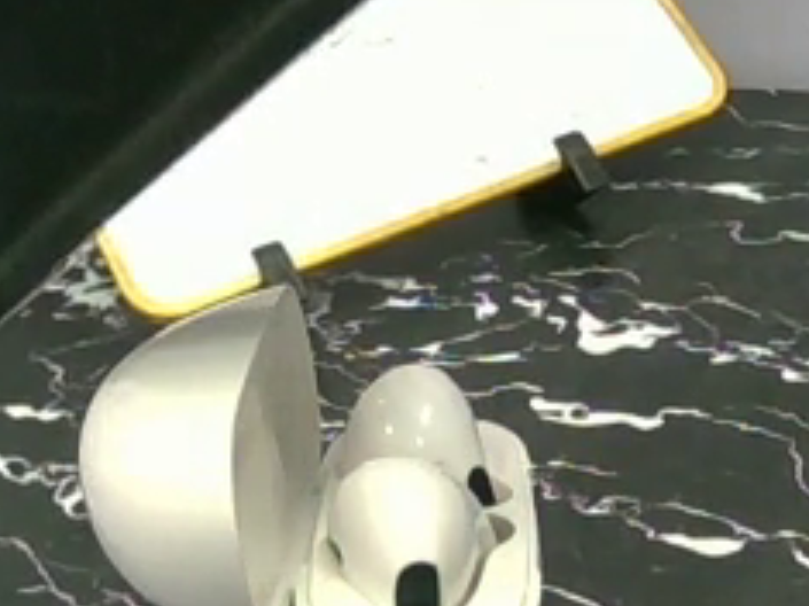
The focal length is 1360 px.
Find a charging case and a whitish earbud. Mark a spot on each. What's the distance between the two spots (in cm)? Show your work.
Charging case: at (208, 476), depth ≈ 10.4 cm
Whitish earbud: at (407, 528), depth ≈ 10.8 cm
Difference in the image plane ≈ 1.6 cm
Depth difference = 10.8 - 10.4 = 0.4 cm
Straight-line distance = √(difference in the image plane² + depth difference²) = √(1.6² + 0.4²) = 1.6 cm
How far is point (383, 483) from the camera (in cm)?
11.1
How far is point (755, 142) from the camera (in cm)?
64.7
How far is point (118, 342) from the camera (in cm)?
59.9
